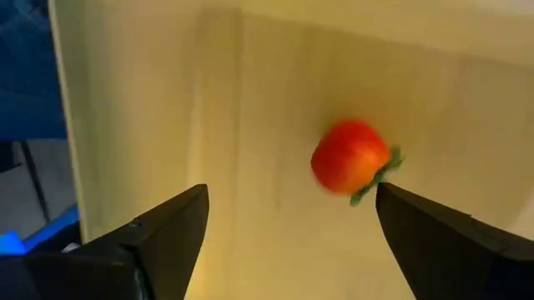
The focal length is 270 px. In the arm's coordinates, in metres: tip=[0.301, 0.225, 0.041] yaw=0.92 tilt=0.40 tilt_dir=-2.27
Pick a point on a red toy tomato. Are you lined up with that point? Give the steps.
Red toy tomato: at (353, 158)
Spot straight below the gripper: (307, 175)
Error right in the image ≈ 0.019 m
Error up in the image ≈ 0.012 m
Image right, in the arm's axes = (cos(yaw), sin(yaw)) = (cos(0.92), sin(0.92)) = (0.606, 0.796)
Image up, in the arm's axes = (-sin(yaw), cos(yaw)) = (-0.796, 0.606)
Move = error right × image right + error up × image up = 0.019 × (0.606, 0.796) + 0.012 × (-0.796, 0.606) = (0.002, 0.022) m
Target = tip + move = (0.301, 0.225) + (0.002, 0.022) = (0.303, 0.247) m
Length of the move = √(0.002² + 0.022²) = 0.022 m
Lined up (within 0.02 m)? 0.022 ≥ 0.02, so no
